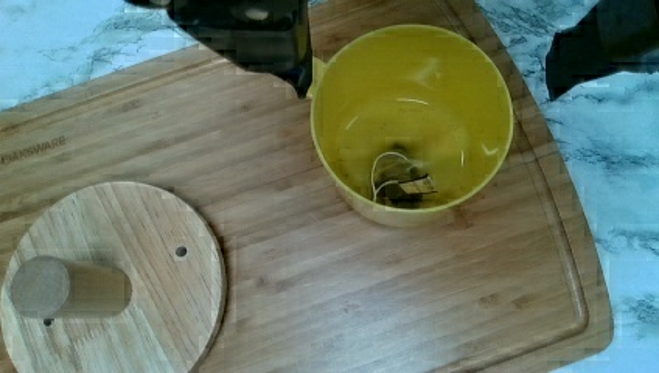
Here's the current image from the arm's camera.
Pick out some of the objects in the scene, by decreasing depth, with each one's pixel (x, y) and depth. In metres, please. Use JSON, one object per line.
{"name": "tea bag", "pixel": [400, 181], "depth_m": 0.318}
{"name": "yellow plastic cup", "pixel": [429, 92], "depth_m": 0.314}
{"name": "wooden cutting board", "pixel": [513, 282], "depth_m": 0.308}
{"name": "round wooden lid", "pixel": [173, 261], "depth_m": 0.301}

